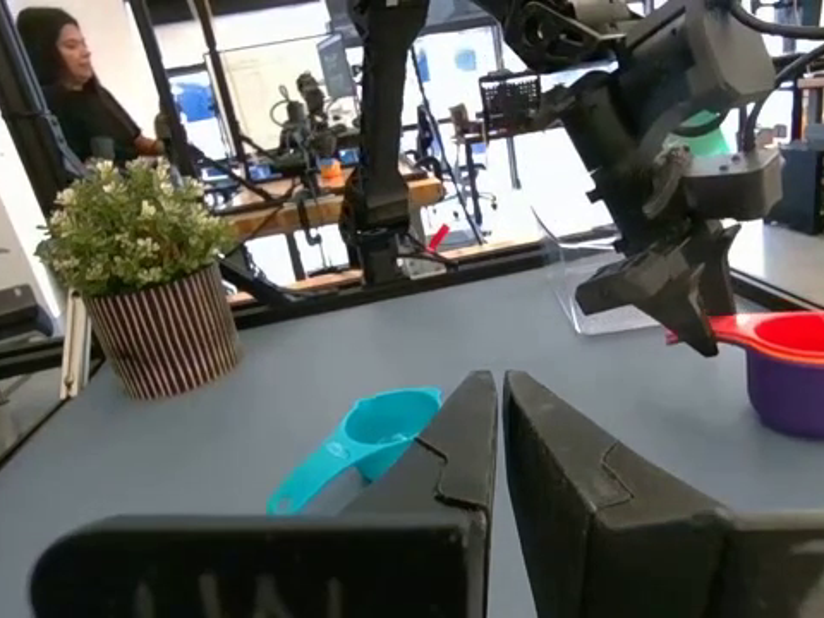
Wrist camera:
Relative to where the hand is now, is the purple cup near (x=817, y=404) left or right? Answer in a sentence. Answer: The purple cup near (x=817, y=404) is positioned to the gripper's right.
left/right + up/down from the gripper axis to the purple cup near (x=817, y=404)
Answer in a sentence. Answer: To line the gripper up with the purple cup near (x=817, y=404) in its own frame, it should move 8.3 inches to the right and 4.7 inches down.
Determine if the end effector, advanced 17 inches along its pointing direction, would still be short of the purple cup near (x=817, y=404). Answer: No
